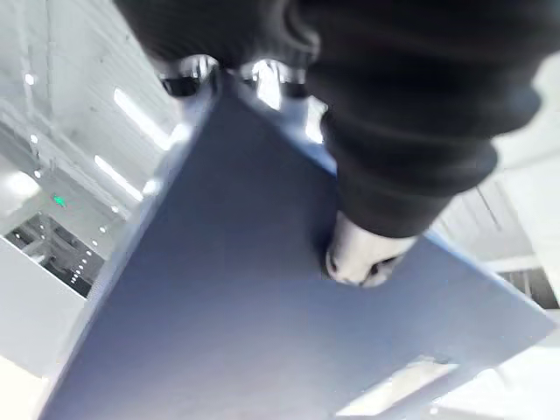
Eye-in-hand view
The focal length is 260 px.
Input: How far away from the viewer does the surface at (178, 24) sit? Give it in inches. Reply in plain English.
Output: Relative to the camera, the surface at (178, 24) sits at a depth of 2.1 in.
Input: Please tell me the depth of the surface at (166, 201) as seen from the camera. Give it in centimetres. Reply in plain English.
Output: From the lens, the surface at (166, 201) is about 8.1 cm away.
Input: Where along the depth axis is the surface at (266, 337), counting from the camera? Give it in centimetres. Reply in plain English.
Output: From the lens, the surface at (266, 337) is about 12.8 cm away.
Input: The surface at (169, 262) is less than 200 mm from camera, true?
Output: Yes
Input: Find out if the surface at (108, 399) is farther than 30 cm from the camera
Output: No
